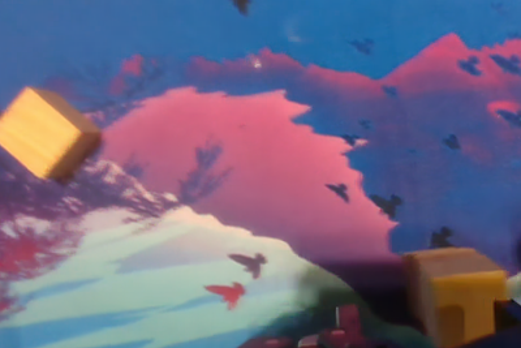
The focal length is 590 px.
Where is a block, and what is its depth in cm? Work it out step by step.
Pixel: (42, 130)
Edge pixels: (10, 103), (80, 163)
Span in the image = sqrt((80 - 10)^2 + (163 - 103)^2) = 92 px
Physical span ≈ 4.2 cm
Depth = focal length * physical span / span in the image = 590 * 4.2 / 92 = 26.9 cm
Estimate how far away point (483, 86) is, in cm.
30.7
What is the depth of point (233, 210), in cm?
30.5
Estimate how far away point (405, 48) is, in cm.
30.4
